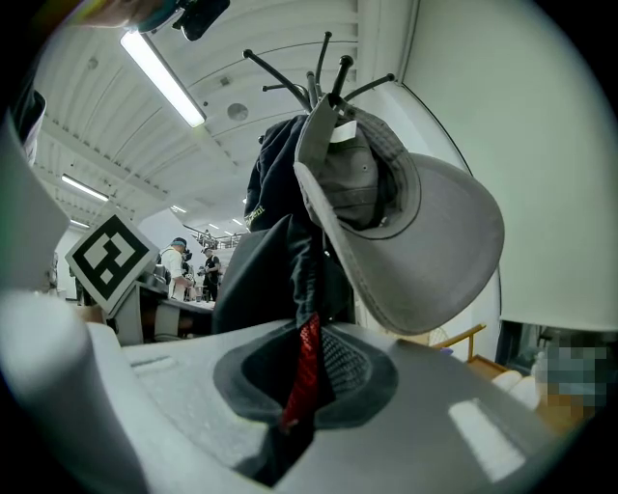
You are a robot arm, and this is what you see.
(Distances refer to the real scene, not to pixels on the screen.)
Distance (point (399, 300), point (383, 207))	11.8 cm
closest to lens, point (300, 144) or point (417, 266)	point (417, 266)
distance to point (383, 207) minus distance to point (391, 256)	5.3 cm
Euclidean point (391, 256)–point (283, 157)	16.0 cm
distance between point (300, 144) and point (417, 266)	15.2 cm
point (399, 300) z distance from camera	6.6 cm
